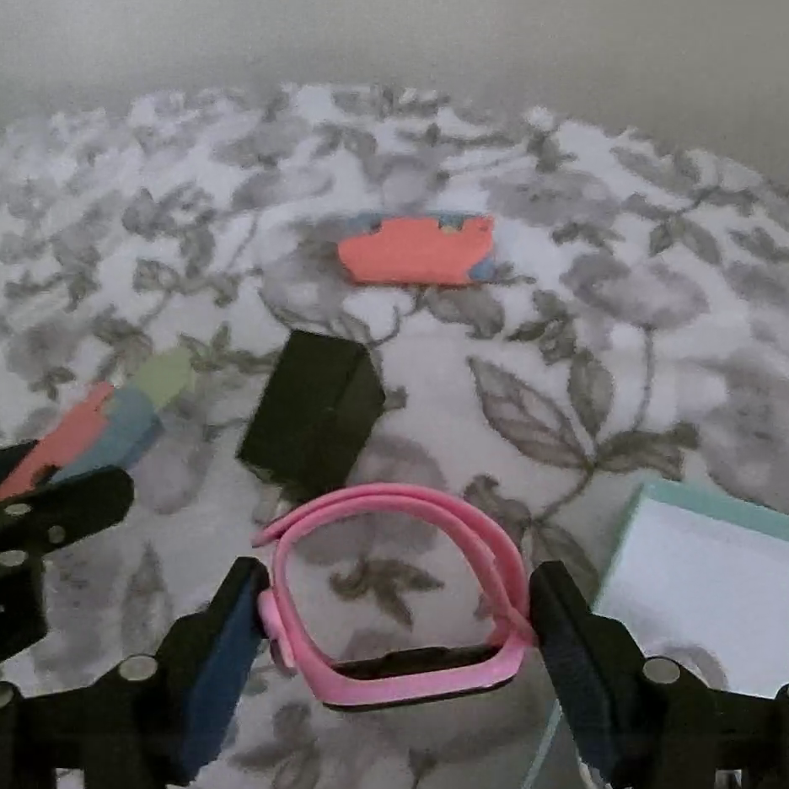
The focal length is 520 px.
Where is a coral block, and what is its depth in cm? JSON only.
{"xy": [422, 251], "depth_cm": 22.1}
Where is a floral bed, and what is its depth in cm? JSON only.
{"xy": [678, 342], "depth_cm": 20.1}
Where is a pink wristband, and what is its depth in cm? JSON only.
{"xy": [397, 596], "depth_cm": 17.2}
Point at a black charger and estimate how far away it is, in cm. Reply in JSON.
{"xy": [313, 415], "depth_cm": 16.9}
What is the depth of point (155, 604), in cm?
18.0
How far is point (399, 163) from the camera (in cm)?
28.4
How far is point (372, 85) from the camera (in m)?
0.342
